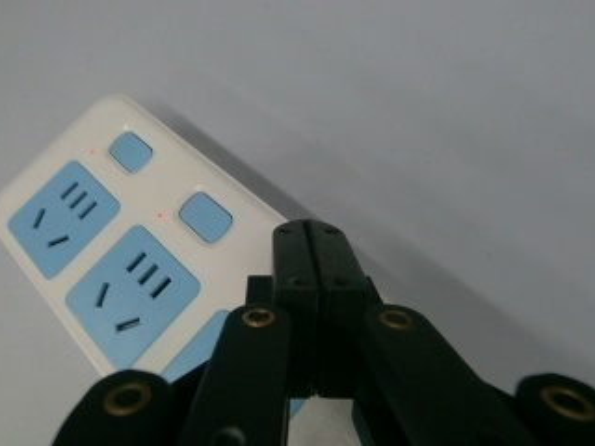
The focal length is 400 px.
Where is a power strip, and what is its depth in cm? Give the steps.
Location: (134, 231)
Edge pixels: (66, 324), (199, 152)
Span in pixels = sqrt((199 - 66)^2 + (324 - 152)^2) = 217 px
Real span ≈ 6.8 cm
Depth = focal length * real span / span in pixels = 400 * 6.8 / 217 = 12.5 cm
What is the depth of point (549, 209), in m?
0.128
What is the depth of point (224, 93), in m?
0.179
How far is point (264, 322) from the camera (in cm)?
7.1
